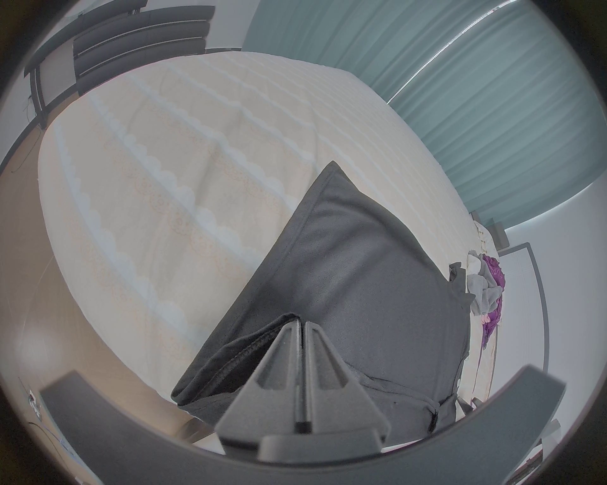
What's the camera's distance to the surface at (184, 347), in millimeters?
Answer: 94 mm
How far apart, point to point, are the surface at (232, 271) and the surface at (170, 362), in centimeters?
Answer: 9.2 cm
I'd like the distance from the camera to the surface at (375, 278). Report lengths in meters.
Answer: 0.199 m
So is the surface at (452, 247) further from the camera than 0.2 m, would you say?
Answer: yes
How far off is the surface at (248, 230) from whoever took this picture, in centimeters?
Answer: 14.8 cm
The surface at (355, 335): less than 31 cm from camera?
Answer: yes
